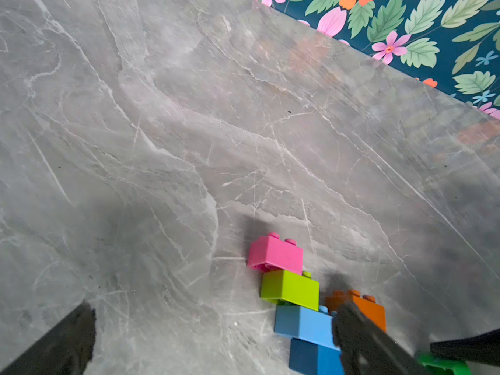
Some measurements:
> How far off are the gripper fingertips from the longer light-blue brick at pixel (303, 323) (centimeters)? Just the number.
10.8
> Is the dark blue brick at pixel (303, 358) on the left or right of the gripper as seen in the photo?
right
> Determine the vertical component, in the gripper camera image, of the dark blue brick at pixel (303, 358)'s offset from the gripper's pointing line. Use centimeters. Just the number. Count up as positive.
-10.4
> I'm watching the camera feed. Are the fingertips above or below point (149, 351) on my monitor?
Above
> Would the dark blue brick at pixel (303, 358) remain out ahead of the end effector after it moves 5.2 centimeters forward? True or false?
False
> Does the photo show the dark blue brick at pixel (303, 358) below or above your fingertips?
Below
